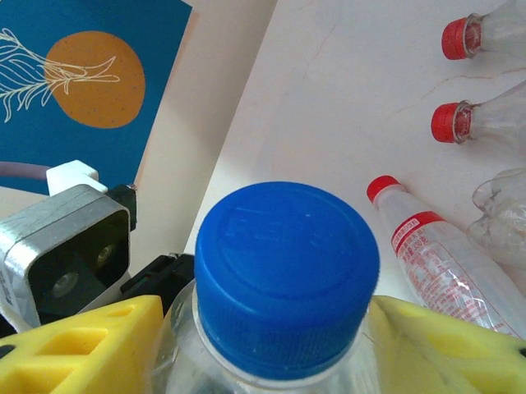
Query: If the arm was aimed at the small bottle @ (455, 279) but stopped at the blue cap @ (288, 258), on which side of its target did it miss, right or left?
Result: Left.
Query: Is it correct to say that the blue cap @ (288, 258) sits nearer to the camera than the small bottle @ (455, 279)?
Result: Yes.
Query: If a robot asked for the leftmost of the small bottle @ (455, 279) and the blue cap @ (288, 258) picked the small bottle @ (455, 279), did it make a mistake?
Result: Yes.
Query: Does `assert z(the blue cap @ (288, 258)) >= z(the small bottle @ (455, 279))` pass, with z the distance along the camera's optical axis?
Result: No.
